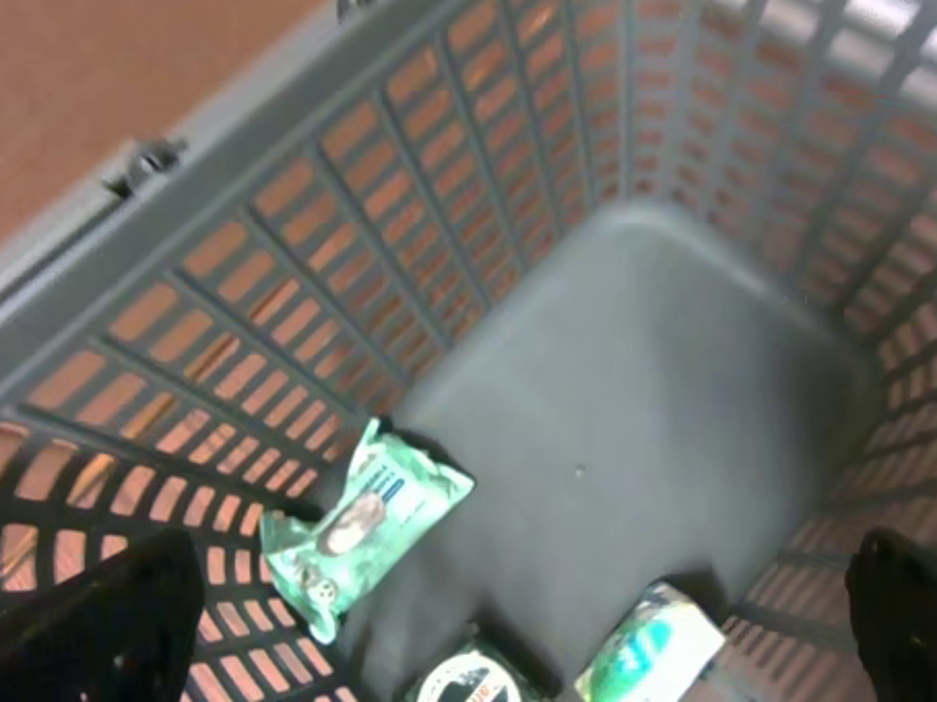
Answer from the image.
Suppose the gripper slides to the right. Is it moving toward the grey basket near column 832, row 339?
yes
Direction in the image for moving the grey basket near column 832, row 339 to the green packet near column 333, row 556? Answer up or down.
down
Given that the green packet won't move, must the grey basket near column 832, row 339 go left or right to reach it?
left
